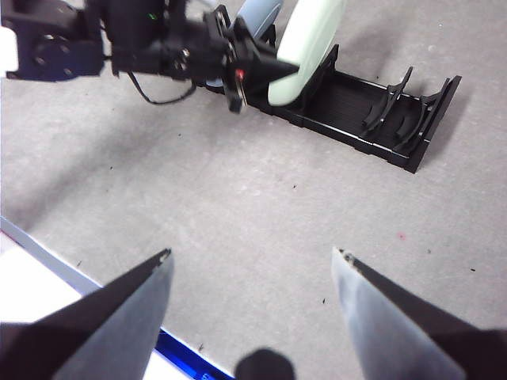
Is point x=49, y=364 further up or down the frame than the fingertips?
down

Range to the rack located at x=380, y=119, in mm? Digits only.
509

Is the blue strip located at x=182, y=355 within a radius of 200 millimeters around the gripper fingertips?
no

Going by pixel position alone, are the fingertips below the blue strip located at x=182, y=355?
no

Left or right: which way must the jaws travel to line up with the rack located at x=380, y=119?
right

